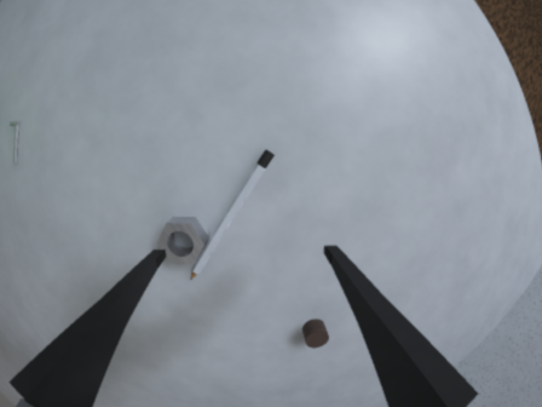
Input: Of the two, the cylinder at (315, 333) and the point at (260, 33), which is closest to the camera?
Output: The point at (260, 33).
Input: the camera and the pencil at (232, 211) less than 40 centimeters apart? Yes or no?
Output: Yes.
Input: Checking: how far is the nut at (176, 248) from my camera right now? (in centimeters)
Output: 20.9 centimeters.
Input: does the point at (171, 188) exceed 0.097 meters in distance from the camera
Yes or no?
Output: Yes.
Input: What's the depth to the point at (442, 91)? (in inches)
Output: 7.9 inches.
